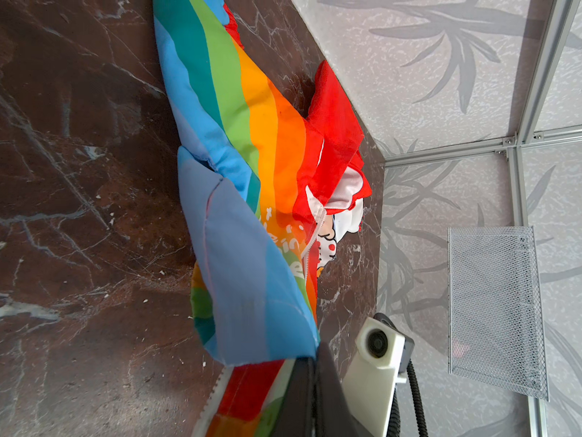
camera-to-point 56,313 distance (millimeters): 189
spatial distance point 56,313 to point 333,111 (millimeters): 425
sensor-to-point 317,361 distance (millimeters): 84
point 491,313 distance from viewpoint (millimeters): 602
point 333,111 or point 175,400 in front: point 175,400
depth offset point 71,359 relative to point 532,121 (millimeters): -374
